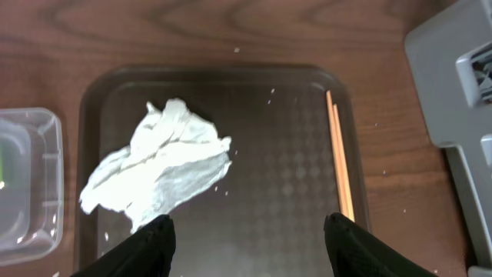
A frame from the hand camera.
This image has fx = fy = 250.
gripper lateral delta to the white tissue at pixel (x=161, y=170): Left by 0.087 m.
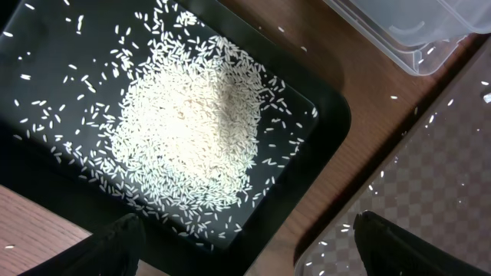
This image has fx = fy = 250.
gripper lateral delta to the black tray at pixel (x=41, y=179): Left by 0.161 m.
